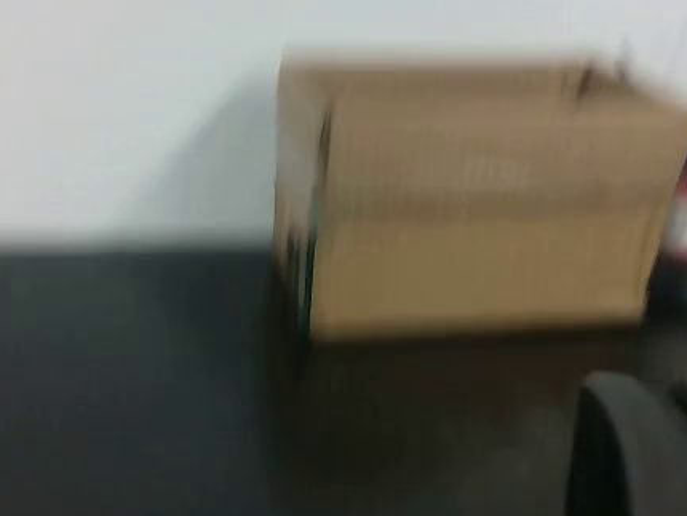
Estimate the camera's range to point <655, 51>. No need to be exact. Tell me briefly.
56 centimeters from the camera.
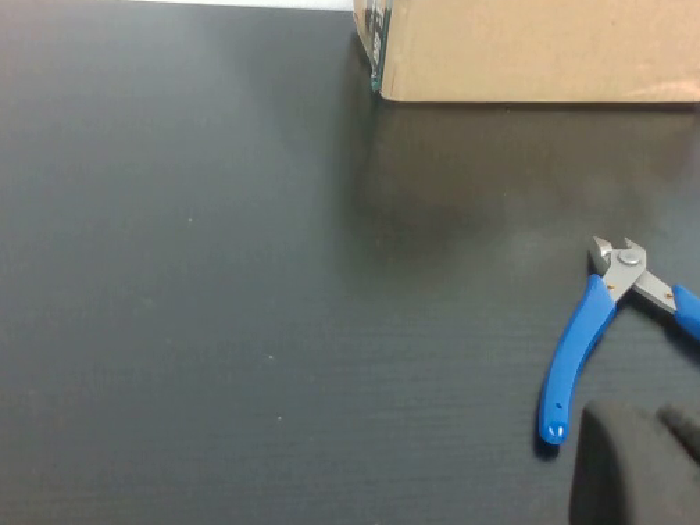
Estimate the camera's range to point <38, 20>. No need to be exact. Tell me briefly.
55 centimeters from the camera.
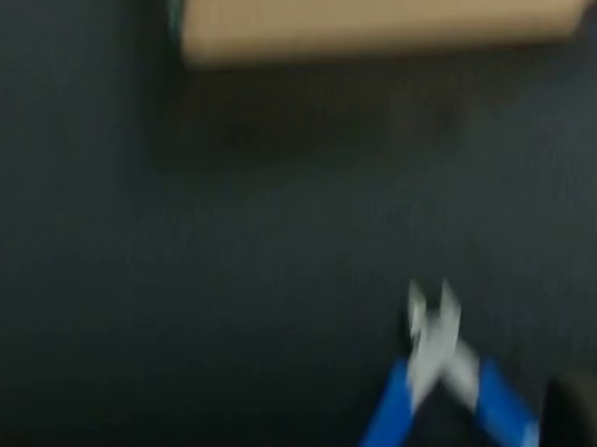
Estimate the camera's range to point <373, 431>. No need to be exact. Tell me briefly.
37 centimeters from the camera.
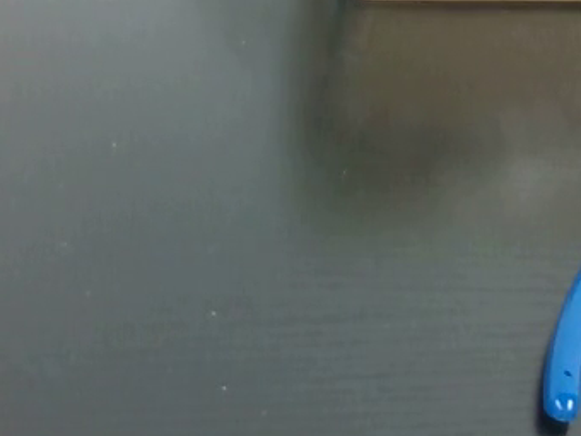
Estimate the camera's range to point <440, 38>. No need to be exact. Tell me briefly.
45 centimeters from the camera.
